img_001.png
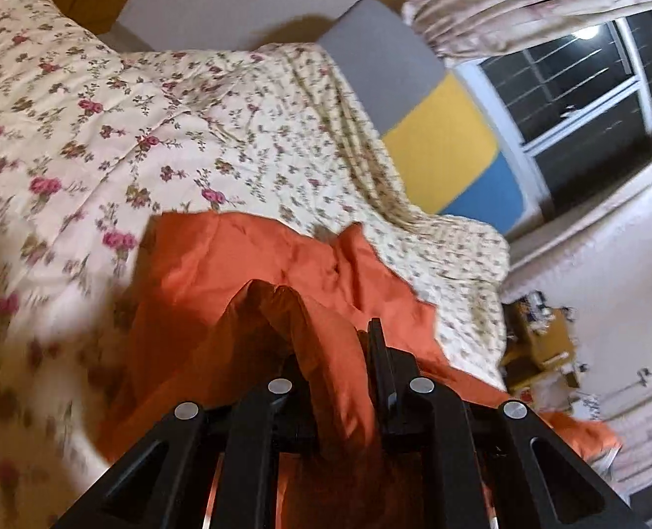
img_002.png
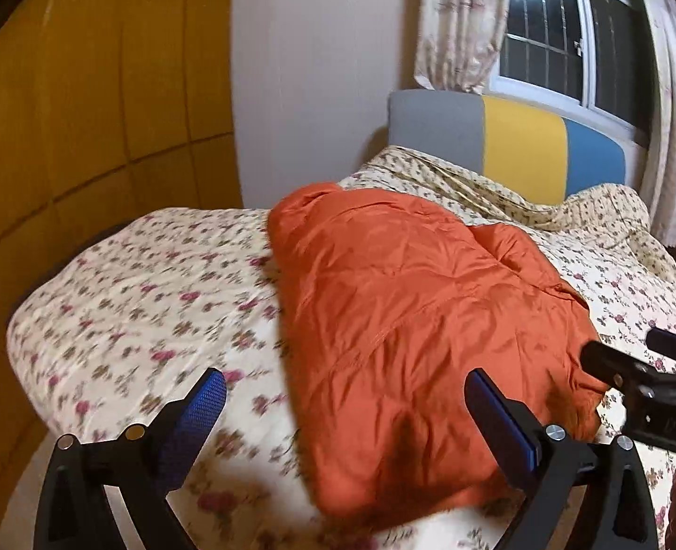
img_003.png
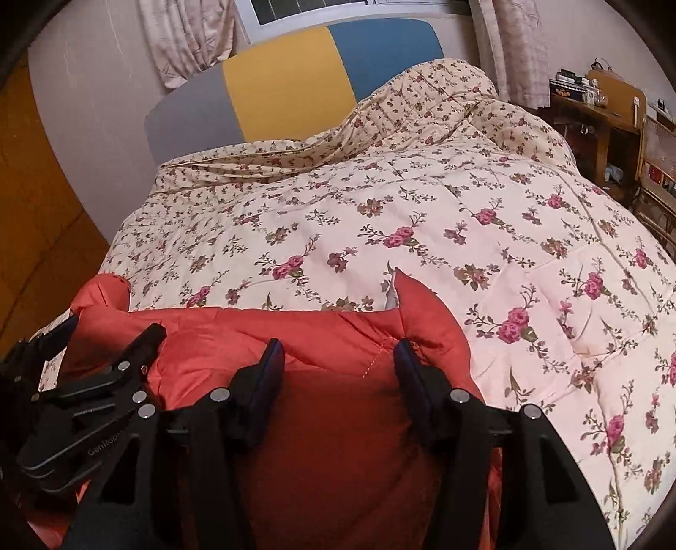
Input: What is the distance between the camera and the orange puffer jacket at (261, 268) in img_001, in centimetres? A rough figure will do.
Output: 27
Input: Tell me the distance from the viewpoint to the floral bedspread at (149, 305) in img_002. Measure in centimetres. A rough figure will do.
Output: 36
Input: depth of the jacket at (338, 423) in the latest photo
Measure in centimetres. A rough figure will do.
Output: 9
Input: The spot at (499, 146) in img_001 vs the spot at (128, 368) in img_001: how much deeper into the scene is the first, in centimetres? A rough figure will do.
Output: 88
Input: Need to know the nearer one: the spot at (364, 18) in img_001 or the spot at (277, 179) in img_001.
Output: spot at (277, 179) in img_001
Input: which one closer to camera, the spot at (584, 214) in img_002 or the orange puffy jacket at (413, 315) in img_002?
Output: orange puffy jacket at (413, 315) in img_002
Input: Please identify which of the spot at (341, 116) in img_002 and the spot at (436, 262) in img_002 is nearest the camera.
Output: spot at (436, 262) in img_002
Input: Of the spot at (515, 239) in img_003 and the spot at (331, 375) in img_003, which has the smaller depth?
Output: spot at (331, 375) in img_003
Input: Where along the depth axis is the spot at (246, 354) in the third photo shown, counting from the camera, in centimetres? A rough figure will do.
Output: 12
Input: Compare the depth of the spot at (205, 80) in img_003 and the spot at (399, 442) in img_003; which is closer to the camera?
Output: spot at (399, 442) in img_003
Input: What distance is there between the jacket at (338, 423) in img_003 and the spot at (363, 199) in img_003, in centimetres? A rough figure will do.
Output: 23
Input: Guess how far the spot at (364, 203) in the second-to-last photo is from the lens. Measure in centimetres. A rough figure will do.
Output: 29
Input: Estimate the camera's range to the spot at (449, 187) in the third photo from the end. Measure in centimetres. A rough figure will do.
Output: 106
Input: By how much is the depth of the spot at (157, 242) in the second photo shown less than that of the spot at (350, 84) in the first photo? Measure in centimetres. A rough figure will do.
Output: 28
